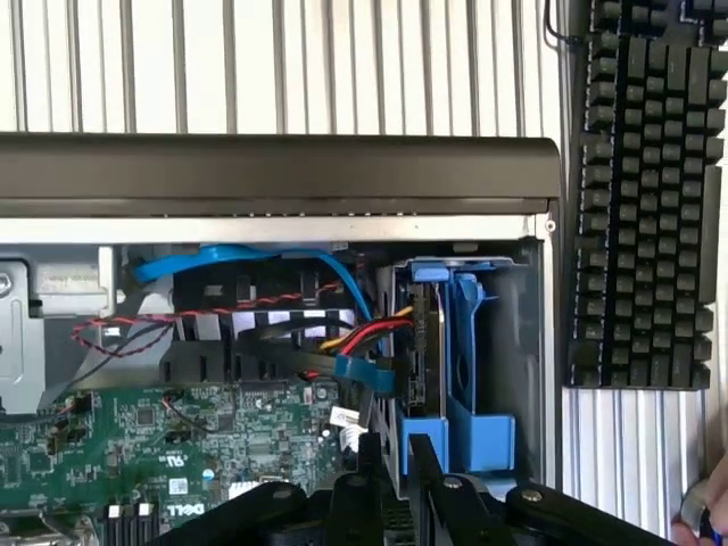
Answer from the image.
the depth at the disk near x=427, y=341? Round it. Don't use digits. twenty-two centimetres
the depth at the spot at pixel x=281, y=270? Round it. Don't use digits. twenty-six centimetres
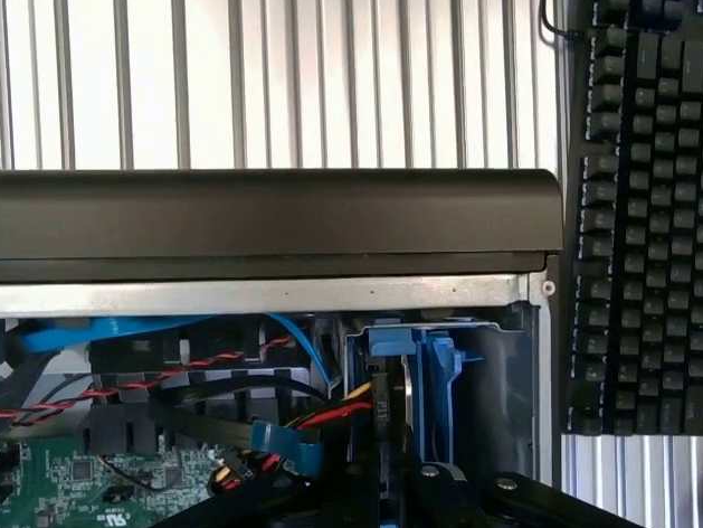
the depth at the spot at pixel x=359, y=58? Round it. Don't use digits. thirty-three centimetres
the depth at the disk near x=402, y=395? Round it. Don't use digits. seventeen centimetres
